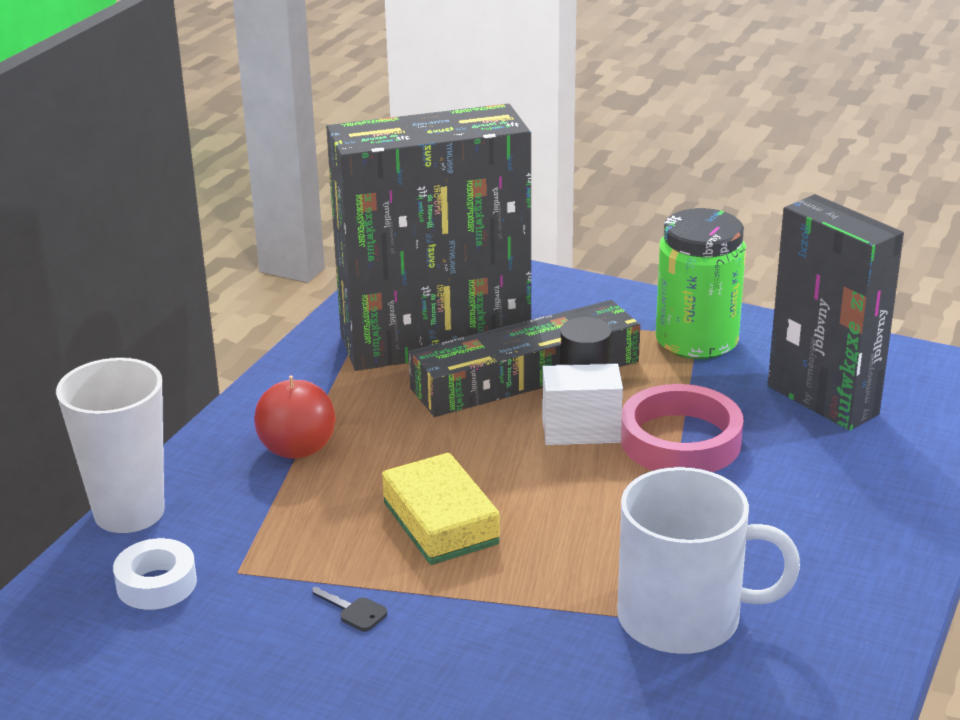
### If you measured straight from pixel [782, 354] to the mug at [689, 575] with a ruler, what would you get (m)? Just the number.
0.35

### Estimate how far from the lens the box at [429, 228] is. Use m. Just the number.
1.36

### In terms of distance from the camera, does the mug at [689, 575] exceed the jar at [700, 283]? Return a boolean.
False

